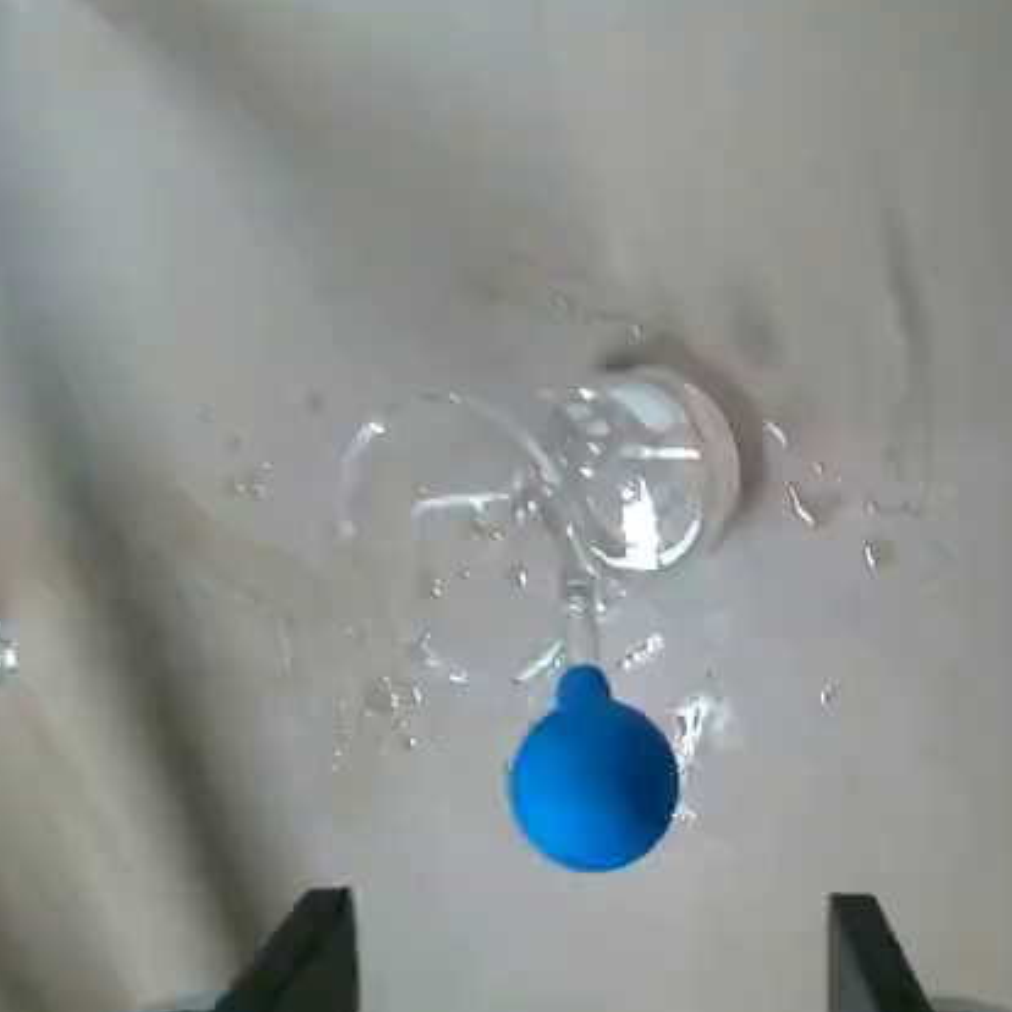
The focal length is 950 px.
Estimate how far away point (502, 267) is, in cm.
39.1
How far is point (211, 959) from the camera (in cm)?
66.2
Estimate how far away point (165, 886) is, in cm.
66.6
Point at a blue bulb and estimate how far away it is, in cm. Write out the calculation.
Location: (592, 773)
Opposite edges: (531, 842), (647, 719)
Size in the image = sqrt((647 - 531)^2 + (842 - 719)^2) = 169 px
Real size ≈ 3.2 cm
Depth = focal length * real size / size in the image = 950 * 3.2 / 169 = 18.0 cm
